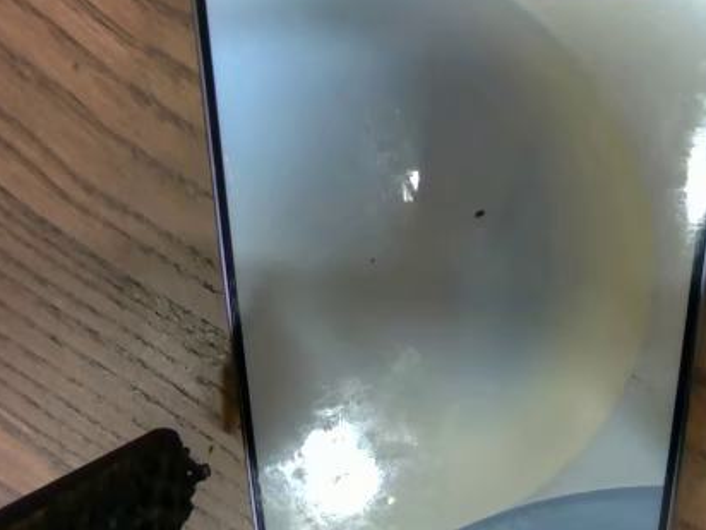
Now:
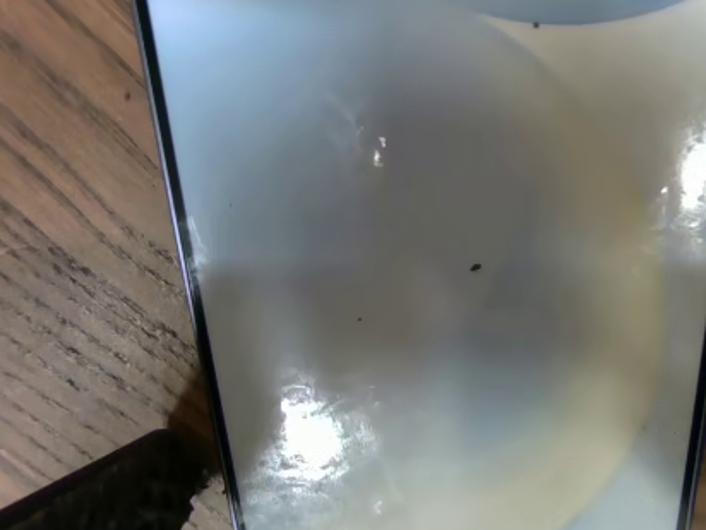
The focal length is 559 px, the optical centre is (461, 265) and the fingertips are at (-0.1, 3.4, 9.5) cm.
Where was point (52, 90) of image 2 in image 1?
[14, 68]
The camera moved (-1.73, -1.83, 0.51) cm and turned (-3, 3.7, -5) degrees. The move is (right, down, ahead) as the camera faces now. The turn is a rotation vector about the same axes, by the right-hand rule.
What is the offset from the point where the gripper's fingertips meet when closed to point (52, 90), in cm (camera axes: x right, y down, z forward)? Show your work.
Match in image 1: (14, 68)
Lens distortion: small
With the camera's turn undone = (14, 68) rotated by (3, -3.7, 5) degrees = (-38, -21)
Shift in y = -21 - 90 = -111 px
Pixels from centre = -21 - 265 = -286 px
Depth = (focal length * move down - pixels from centre * move ahead) / shift = (559 * (-1.83) - (-286) * 0.51) / (-111) = (-1022.97 - (-145.86)) / (-111) = -877.11 / (-111) = 7.9 cm
Right of the camera = (x - centre x) * depth / focal length = (52 - 461) * 7.9 / 559 = -5.8 cm
Down from the camera = (y - centre y) * depth / focal length = (90 - 265) * 7.9 / 559 = -2.5 cm
Offset = (right, down, depth) - fingertips = (-5.8, -2.5, 7.9) - (-0.1, 3.4, 9.5) = (-5.7, -5.9, -1.6) cm
Between the fingers? no
